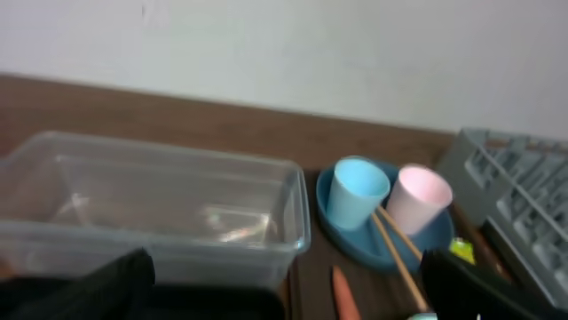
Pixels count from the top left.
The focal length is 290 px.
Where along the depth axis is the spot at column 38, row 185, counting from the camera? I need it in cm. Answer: approximately 34.1 centimeters
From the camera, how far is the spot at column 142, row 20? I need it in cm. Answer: approximately 55.7 centimeters
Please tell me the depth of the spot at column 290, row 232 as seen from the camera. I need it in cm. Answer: approximately 35.1 centimeters
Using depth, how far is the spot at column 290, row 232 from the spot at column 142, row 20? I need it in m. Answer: approximately 0.504 meters
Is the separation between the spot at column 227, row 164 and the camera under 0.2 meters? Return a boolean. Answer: false
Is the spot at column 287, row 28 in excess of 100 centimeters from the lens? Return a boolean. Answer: false
